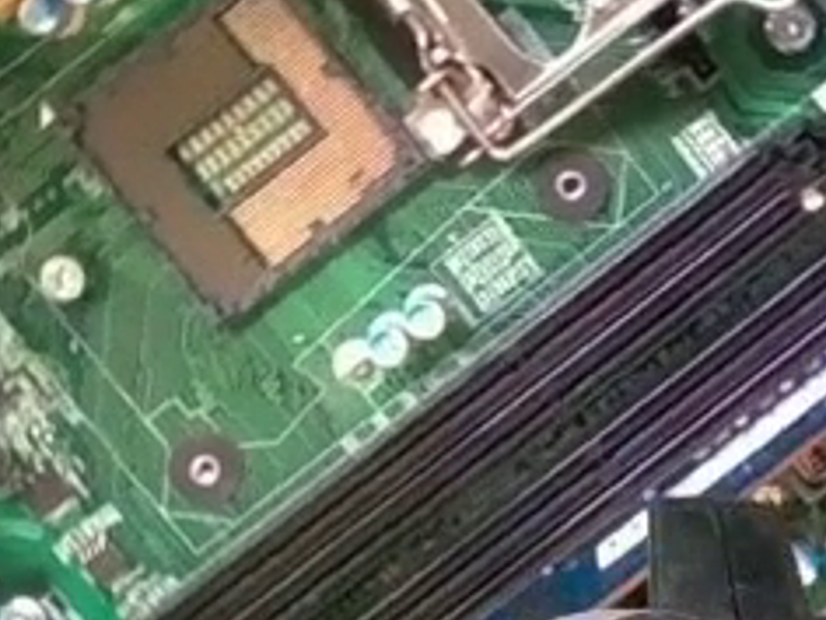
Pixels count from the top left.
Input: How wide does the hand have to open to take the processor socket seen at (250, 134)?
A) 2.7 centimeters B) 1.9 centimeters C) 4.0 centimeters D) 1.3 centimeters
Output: C)
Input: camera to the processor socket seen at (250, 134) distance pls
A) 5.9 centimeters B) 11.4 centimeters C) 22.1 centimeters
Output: C)
